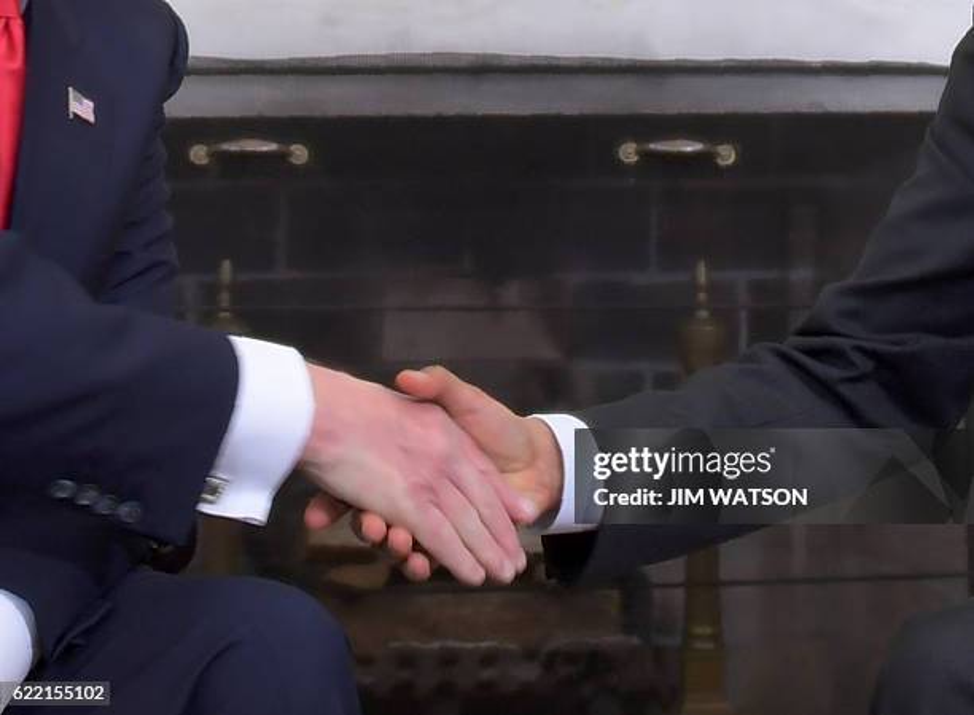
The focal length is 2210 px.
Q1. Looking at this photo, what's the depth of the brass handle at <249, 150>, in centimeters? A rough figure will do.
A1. 212 cm

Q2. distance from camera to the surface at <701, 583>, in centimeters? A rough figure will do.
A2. 225 cm

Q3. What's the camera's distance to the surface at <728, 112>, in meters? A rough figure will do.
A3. 2.13 m

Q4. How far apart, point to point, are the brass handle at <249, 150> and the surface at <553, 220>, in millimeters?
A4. 303 mm

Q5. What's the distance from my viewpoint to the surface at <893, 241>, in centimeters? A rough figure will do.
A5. 155 cm

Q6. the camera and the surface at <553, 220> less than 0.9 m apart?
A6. No

